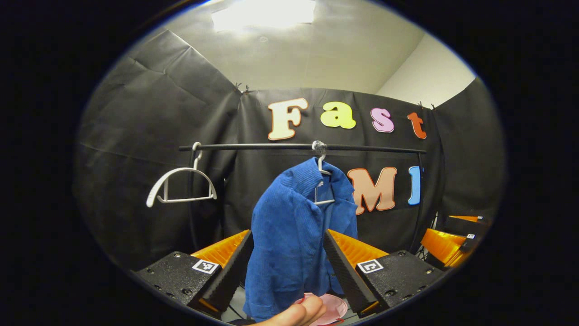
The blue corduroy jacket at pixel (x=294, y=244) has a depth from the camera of 0.22 metres.
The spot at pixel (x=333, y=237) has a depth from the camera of 0.12 metres.
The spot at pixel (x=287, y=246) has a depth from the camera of 0.22 metres.
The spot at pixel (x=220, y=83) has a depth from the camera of 0.70 metres.
